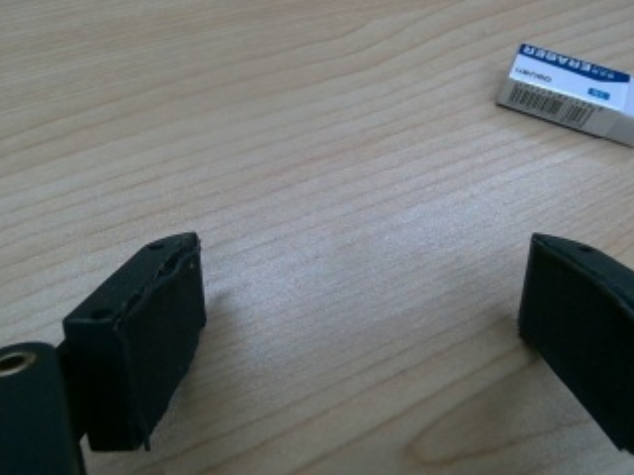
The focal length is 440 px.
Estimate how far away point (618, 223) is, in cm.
11.7
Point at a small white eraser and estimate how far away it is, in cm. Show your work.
Position in the image: (586, 97)
Opposite edges: (573, 126), (592, 65)
Size in pixels = √((592 - 573)² + (126 - 65)²) = 64 px
Actual size ≈ 1.9 cm
Distance = focal length × actual size / size in pixels = 440 × 1.9 / 64 = 13.1 cm
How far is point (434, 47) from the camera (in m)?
0.151
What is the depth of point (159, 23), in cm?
15.8
